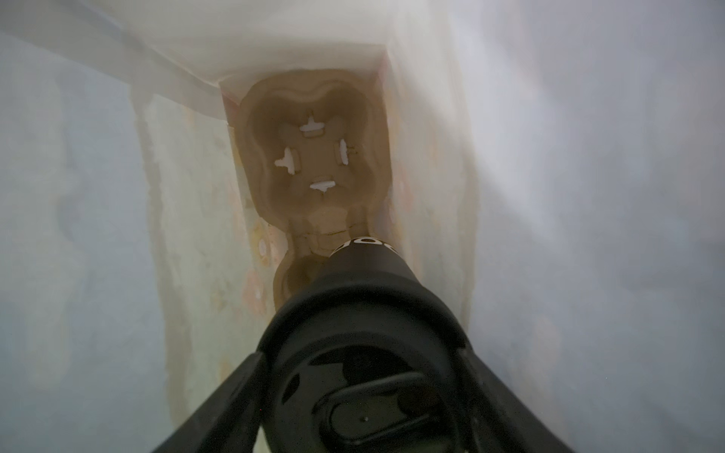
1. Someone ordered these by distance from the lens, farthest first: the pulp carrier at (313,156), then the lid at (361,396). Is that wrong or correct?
Correct
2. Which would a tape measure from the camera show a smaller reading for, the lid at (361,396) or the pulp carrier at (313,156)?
The lid
